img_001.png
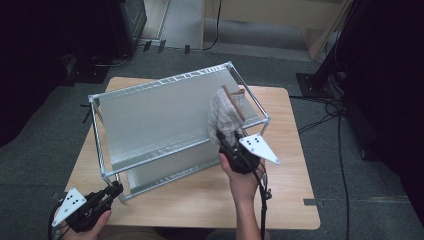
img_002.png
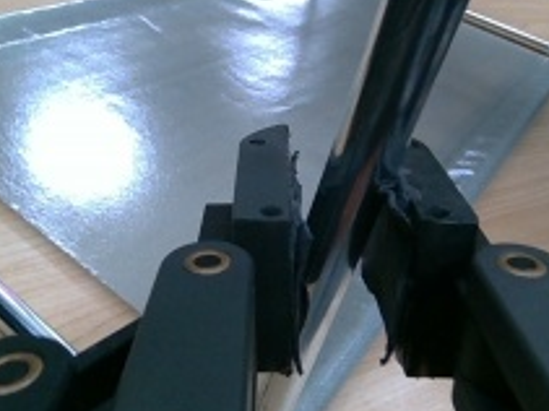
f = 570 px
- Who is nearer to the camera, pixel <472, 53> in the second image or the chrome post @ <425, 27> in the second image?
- The chrome post @ <425, 27> in the second image
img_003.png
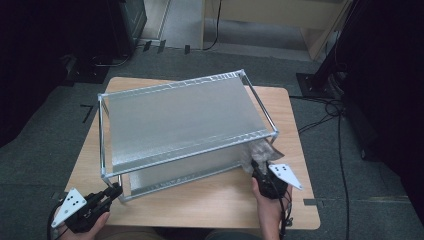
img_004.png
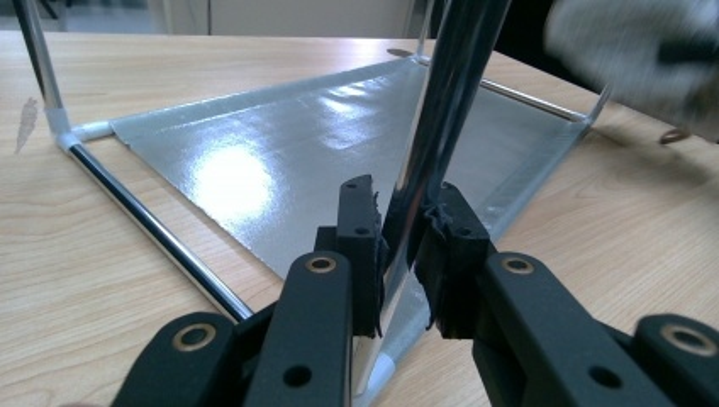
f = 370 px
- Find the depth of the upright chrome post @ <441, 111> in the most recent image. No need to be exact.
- 3 in
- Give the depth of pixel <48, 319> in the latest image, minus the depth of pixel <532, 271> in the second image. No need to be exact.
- 3 in
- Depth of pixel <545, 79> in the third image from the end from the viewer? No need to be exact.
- 17 in
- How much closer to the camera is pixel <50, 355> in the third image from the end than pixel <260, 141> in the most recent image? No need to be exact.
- 10 in
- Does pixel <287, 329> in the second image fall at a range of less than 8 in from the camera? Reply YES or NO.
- YES
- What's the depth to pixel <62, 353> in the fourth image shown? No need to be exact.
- 6 in
